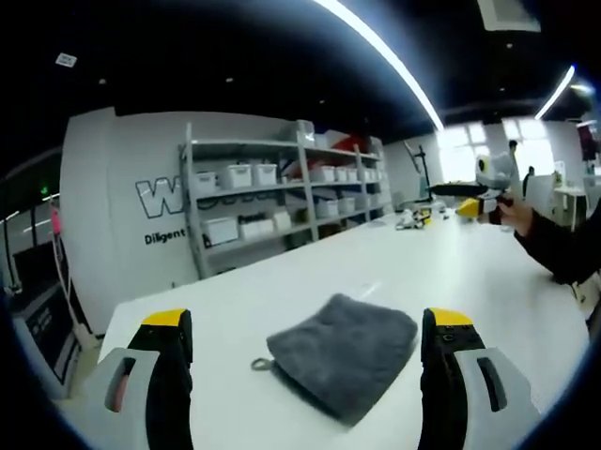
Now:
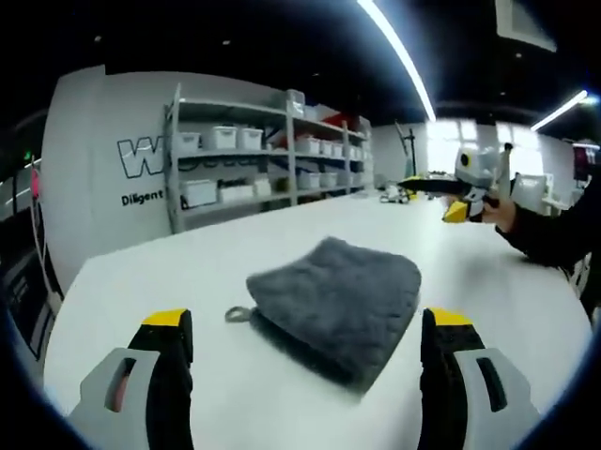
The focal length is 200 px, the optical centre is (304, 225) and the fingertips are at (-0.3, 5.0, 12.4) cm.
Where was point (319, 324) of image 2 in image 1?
[320, 377]
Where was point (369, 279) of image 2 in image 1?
[365, 335]
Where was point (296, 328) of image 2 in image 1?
[303, 379]
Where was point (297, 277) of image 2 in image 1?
[305, 335]
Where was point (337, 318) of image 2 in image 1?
[334, 372]
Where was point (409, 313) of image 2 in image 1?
[400, 364]
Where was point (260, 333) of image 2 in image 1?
[279, 380]
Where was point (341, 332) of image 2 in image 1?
[335, 383]
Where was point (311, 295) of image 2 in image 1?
[314, 353]
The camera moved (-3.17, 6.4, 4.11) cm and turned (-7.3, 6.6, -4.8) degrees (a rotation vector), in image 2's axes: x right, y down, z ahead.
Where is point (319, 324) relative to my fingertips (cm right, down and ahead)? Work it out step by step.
Same point in image 1: (320, 377)
Lens distortion: significant, but it mostly cancels in the depth
Corrected for the turn = (320, 377) rotated by (7.3, -6.6, 4.8) degrees = (286, 340)
Parallax in x = 286 - 319 = -33 px
Pixels from centre = 286 - 304 = -18 px
Depth = (focal length * move right - pixels from centre * move ahead) / parallax = (200 * (-3.17) - (-18) * 4.11) / (-33) = (-634 - (-73.98)) / (-33) = -560.02 / (-33) = 17.0 cm
Right of the camera: about 1.4 cm
Down from the camera: about 9.3 cm
Offset = (right, down, depth) - fingertips = (1.4, 9.3, 17.0) - (-0.3, 5.0, 12.4) = (1.7, 4.3, 4.6) cm
Between the fingers? no
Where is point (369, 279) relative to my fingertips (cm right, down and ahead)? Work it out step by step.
Same point in image 1: (365, 335)
Lens distortion: too large to triangulate
Estimated depth: about 22.3 cm
Right of the camera: about 7.7 cm
Down from the camera: about 6.5 cm
Offset = (right, down, depth) - fingertips = (7.7, 6.5, 22.3) - (-0.3, 5.0, 12.4) = (8.0, 1.5, 9.9) cm
Between the fingers? no
